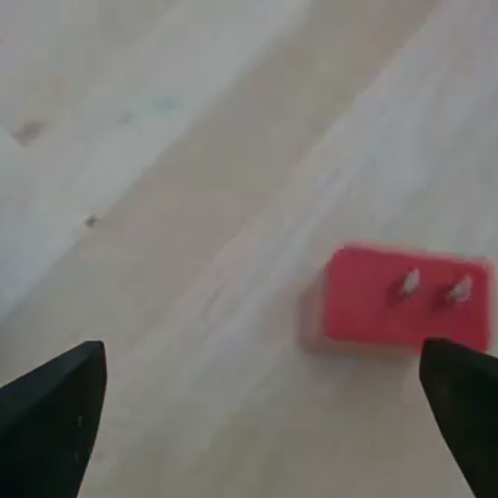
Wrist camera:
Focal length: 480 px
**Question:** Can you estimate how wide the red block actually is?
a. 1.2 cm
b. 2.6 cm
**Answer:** b

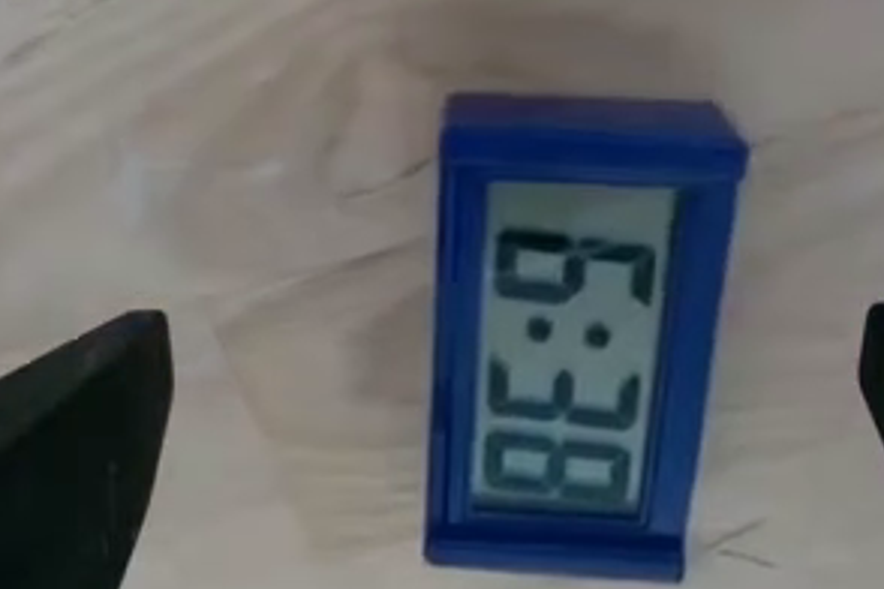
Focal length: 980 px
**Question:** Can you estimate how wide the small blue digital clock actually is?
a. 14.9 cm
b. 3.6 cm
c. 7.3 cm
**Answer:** b

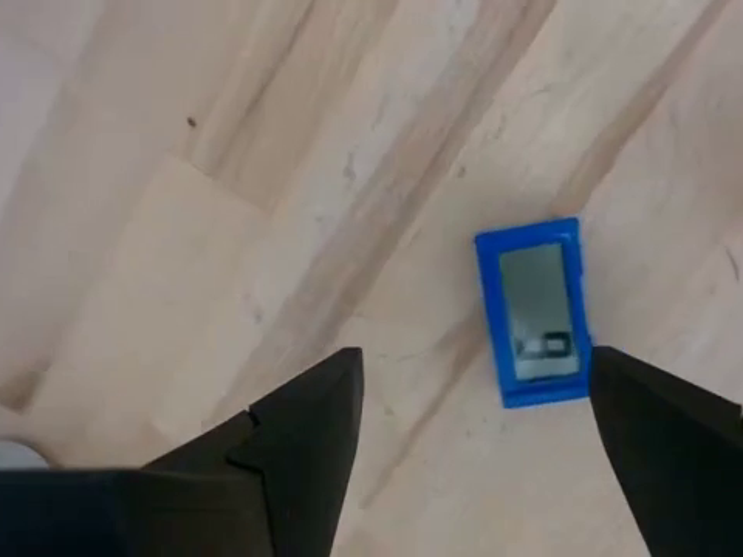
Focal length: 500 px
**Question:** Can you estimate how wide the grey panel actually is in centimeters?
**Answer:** 2.0 cm.

